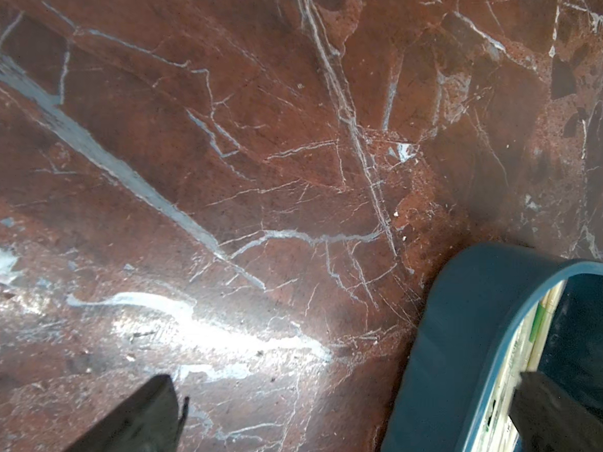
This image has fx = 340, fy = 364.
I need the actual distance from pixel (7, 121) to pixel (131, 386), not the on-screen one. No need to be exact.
11 centimeters.
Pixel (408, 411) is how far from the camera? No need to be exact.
19 centimeters.
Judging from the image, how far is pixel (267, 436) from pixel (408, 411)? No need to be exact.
8 centimeters.
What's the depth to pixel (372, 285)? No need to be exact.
19 centimeters.
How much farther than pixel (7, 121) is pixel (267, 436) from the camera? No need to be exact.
7 centimeters.
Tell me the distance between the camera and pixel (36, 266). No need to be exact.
14 centimeters.
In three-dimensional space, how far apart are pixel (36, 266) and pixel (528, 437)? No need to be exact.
17 centimeters.
